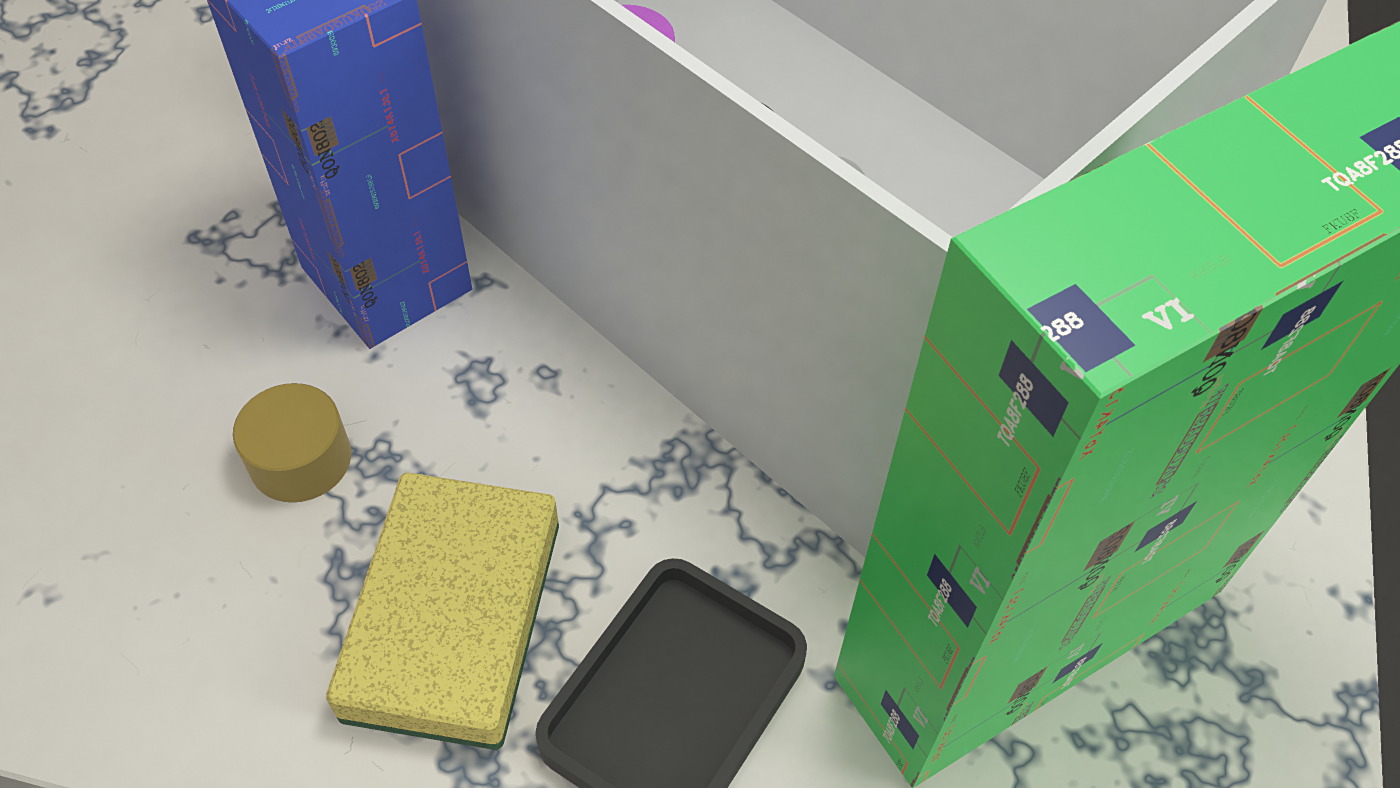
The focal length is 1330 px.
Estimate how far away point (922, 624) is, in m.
0.474
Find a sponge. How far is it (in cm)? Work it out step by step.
Position in the image: (446, 612)
Edges: (410, 735), (475, 483)
Apparent size = √((475 − 410)² + (735 − 483)²) = 260 px
Actual size ≈ 11.5 cm
Depth = focal length × actual size / apparent size = 1330 × 11.5 / 260 = 58.8 cm
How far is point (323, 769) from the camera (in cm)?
56.1
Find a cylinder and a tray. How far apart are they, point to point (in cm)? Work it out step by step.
Cylinder: at (292, 442), depth ≈ 61.5 cm
Tray: at (673, 687), depth ≈ 58.1 cm
Offset across the image ≈ 20.6 cm
Depth offset = 61.5 − 58.1 = 3.4 cm
Distance = √(offset across the image² + depth offset²) = √(20.6² + 3.4²) = 20.9 cm
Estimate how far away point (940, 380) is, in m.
0.384
